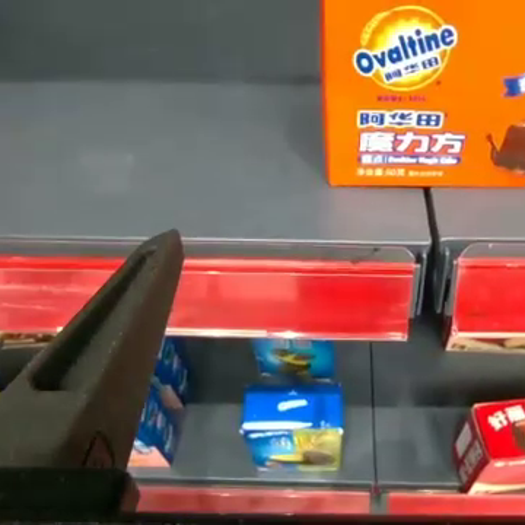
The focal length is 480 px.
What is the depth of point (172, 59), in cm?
32.9
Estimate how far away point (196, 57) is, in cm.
33.0
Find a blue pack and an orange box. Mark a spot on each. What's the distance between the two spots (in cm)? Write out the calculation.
Blue pack: pixel (293, 414), depth: about 47.5 cm
Orange box: pixel (490, 94), depth: about 20.2 cm
Gap across the image: about 24.7 cm
Depth gap = 47.5 - 20.2 = 27.3 cm
Distance = sqrt(gap across the image^2 + depth gap^2) = sqrt(24.7^2 + 27.3^2) = 36.8 cm
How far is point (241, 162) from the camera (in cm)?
26.0
